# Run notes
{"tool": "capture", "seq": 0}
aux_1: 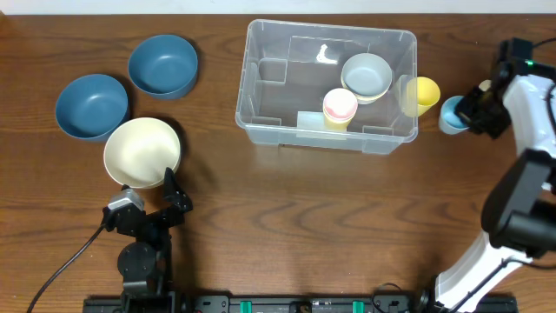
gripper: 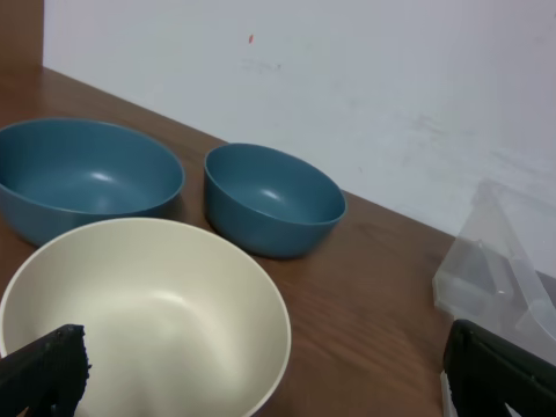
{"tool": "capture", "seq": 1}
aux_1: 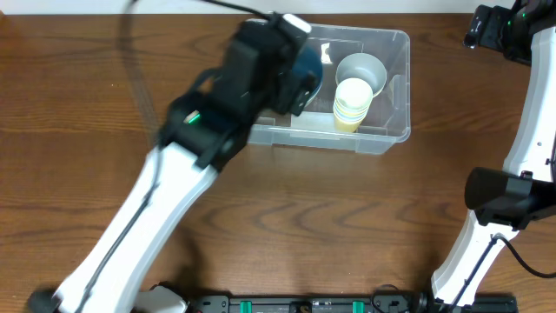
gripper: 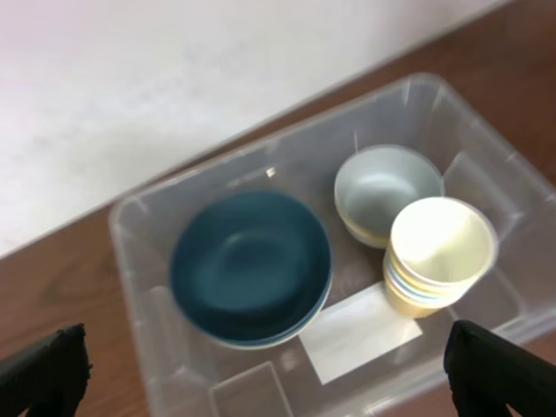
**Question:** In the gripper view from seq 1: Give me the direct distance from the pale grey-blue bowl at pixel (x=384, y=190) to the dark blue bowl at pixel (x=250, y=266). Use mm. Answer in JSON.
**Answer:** {"result_mm": 194}

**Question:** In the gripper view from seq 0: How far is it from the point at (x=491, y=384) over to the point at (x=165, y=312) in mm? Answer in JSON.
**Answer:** {"result_mm": 256}

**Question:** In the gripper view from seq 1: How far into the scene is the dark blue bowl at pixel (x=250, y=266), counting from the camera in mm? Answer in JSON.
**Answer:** {"result_mm": 427}

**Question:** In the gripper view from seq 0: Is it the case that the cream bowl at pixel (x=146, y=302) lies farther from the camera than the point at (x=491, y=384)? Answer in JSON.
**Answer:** {"result": true}

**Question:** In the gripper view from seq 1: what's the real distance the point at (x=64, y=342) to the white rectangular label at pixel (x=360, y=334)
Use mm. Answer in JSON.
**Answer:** {"result_mm": 383}

